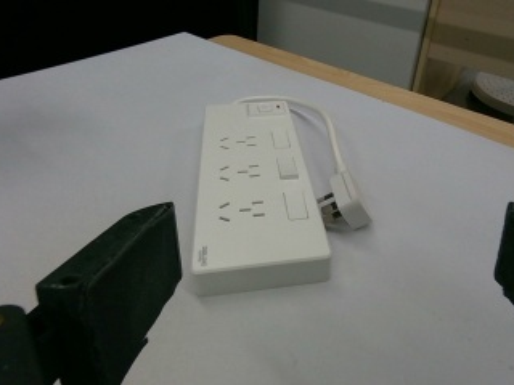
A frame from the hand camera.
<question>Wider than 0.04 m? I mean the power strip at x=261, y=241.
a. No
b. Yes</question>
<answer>b. Yes</answer>
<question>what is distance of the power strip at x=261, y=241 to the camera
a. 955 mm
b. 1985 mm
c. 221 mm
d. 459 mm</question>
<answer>c. 221 mm</answer>
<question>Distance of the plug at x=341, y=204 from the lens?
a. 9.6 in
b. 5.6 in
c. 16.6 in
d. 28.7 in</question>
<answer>a. 9.6 in</answer>
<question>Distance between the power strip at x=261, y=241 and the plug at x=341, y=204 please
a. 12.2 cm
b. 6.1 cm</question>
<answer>b. 6.1 cm</answer>
